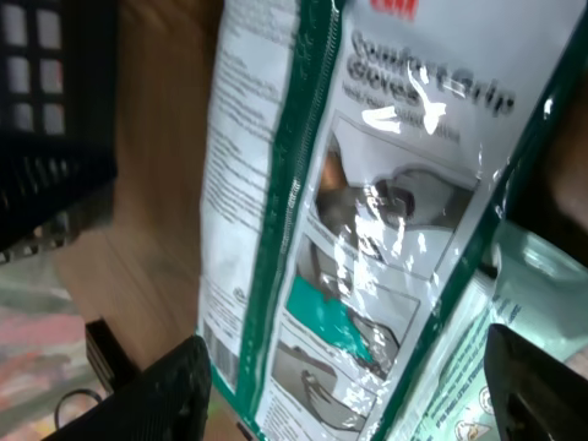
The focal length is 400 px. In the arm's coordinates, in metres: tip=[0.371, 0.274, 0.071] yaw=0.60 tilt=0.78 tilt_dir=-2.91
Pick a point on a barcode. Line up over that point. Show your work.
Barcode: pixel (224, 359)
Spot straight below the gripper: (436, 308)
Gap right in the picture ≈ -0.132 m
Gap up in the picture ≈ -0.069 m
Picture right, in the arm's axes = (cos(yaw), sin(yaw)) = (cos(0.60), sin(0.60)) = (0.825, 0.565)
Picture up, in the arm's axes = (-sin(yaw), cos(yaw)) = (-0.565, 0.825)
Move = gap right · picture right + gap up · picture up = -0.132 · (0.825, 0.565) + (-0.069) · (-0.565, 0.825) = (-0.070, -0.132) m
Target = tip + move = (0.371, 0.274) + (-0.070, -0.132) = (0.301, 0.142) m
Distance to move = √((-0.070)² + (-0.132)²) = 0.149 m
Lined up before moving (within 0.02 m)? 0.149 ≥ 0.02, so no
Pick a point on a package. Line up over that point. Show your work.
Package: pixel (387, 102)
Spot straight below the gripper: (436, 308)
Gap right in the picture ≈ -0.012 m
Gap up in the picture ≈ 0.064 m
Picture right, in the arm's axes = (cos(yaw), sin(yaw)) = (cos(0.60), sin(0.60)) = (0.825, 0.565)
Picture up, in the arm's axes = (-sin(yaw), cos(yaw)) = (-0.565, 0.825)
Move = gap right · picture right + gap up · picture up = -0.012 · (0.825, 0.565) + 0.064 · (-0.565, 0.825) = (-0.046, 0.046) m
Target = tip + move = (0.371, 0.274) + (-0.046, 0.046) = (0.325, 0.320) m
Distance to move = √((-0.046)² + 0.046²) = 0.065 m
Lined up before moving (within 0.02 m)? 0.065 ≥ 0.02, so no
